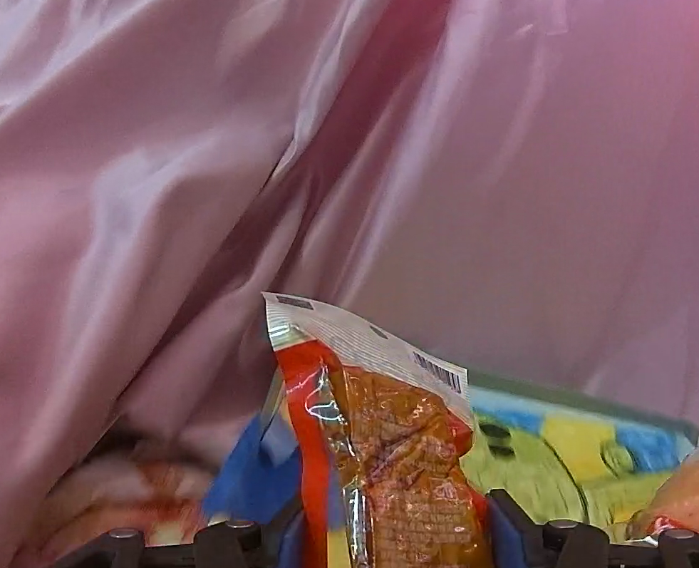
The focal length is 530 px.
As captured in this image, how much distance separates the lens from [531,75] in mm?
297

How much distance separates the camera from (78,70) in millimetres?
258

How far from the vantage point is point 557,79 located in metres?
0.30

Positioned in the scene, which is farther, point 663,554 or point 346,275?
point 346,275

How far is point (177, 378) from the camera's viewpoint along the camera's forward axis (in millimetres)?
256

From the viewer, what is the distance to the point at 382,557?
11.1 centimetres

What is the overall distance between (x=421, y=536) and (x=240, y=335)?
0.668 feet

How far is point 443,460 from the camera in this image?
0.439 ft

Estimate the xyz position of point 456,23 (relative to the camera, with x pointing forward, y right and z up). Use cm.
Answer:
(30.0, 6.1, 16.4)

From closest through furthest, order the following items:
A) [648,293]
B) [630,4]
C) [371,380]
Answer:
[371,380] < [630,4] < [648,293]

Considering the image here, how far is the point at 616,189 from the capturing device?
1.130 feet

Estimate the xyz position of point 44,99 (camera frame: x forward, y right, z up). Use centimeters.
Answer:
(24.5, -16.6, 10.7)

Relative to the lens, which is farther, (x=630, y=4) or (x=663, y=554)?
(x=630, y=4)

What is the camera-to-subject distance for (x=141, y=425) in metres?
0.24

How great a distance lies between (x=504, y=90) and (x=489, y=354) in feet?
0.65

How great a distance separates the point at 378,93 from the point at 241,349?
18.9 centimetres

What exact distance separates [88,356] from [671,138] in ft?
1.30

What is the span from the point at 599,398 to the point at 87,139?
1.334ft

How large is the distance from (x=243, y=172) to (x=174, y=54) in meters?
0.10

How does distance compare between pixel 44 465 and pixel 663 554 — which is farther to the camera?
pixel 44 465

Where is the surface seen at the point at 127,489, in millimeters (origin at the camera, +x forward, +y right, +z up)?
(225, -108, -93)

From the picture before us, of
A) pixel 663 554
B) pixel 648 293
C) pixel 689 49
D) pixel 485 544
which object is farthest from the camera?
pixel 648 293

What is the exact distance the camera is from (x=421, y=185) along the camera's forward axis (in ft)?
1.09
